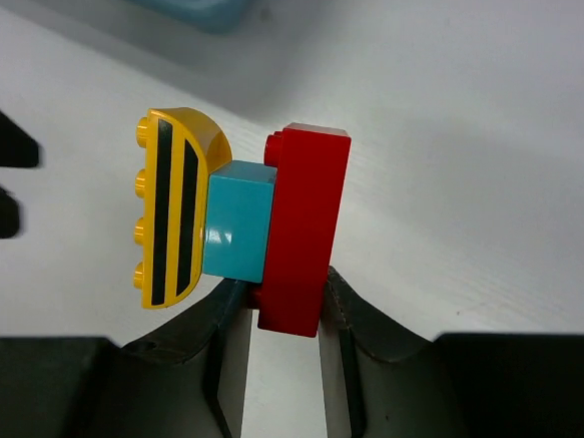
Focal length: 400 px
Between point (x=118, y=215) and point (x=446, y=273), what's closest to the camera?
Point (x=446, y=273)
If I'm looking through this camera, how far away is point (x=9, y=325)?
Around 324 mm
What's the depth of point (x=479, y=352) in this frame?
Around 33 mm
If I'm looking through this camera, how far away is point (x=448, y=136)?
Around 276 mm
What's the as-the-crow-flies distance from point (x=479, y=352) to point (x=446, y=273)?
Around 250 mm
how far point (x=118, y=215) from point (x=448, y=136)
Around 258 mm
